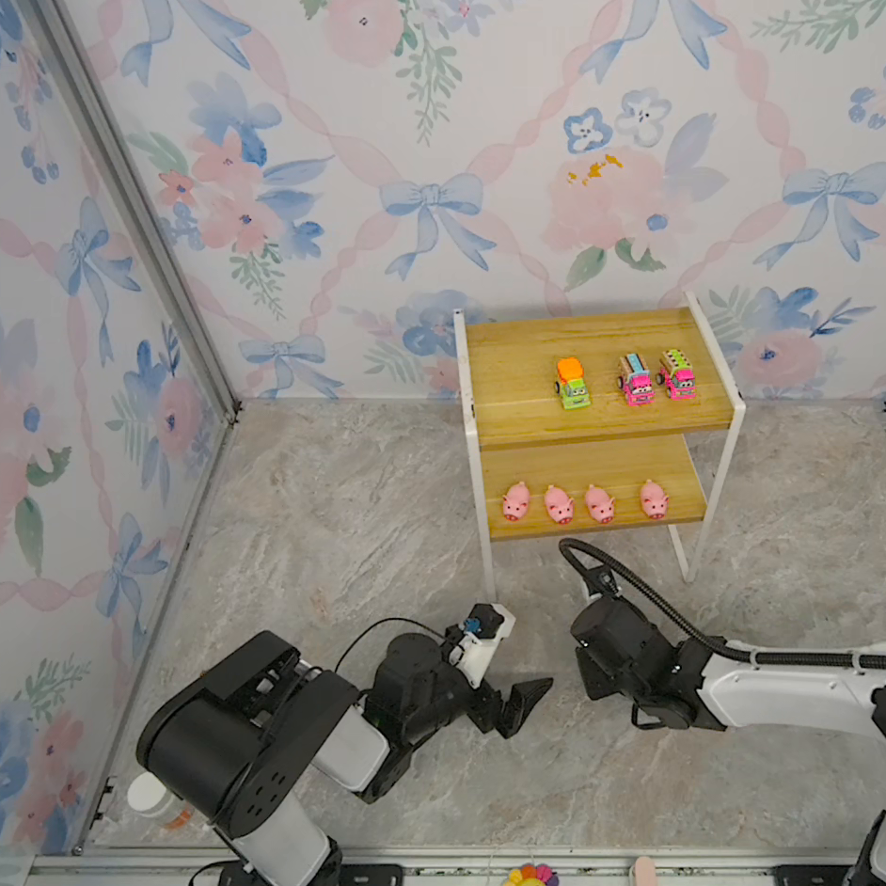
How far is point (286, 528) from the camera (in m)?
1.068
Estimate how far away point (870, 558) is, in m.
1.034
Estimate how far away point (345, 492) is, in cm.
110.8
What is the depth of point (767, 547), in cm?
104.5
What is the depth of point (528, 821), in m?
0.813
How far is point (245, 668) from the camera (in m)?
0.522
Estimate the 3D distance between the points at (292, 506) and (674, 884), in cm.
73.8
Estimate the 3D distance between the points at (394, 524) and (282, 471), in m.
0.219
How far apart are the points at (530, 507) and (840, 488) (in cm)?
54.8
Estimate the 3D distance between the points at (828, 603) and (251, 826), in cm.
80.1
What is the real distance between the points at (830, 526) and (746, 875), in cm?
51.3
